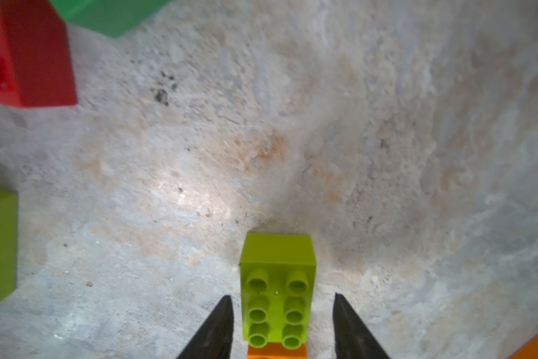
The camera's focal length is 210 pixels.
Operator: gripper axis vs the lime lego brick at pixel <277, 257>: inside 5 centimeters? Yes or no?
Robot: Yes.
